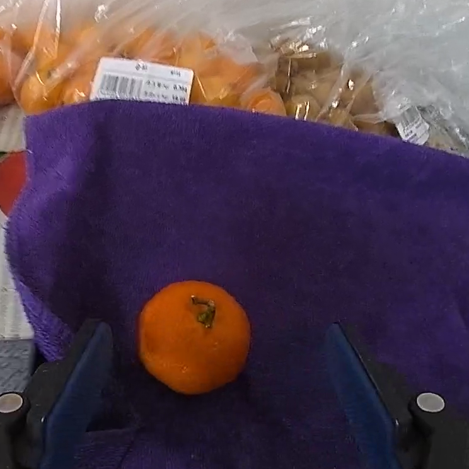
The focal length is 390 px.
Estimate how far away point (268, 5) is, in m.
0.23
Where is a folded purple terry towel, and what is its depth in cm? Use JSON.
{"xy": [289, 217], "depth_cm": 19.8}
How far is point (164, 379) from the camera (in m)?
0.13
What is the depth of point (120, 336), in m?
0.15
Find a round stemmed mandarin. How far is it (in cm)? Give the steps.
Pixel: (195, 336)
Opposite edges: (137, 338), (250, 338)
Size in pixels = 250 - 137 = 113 px
Physical size ~ 4.0 cm
Distance from the camera = focal length * physical size / size in pixels = 390 * 4.0 / 113 = 13.8 cm
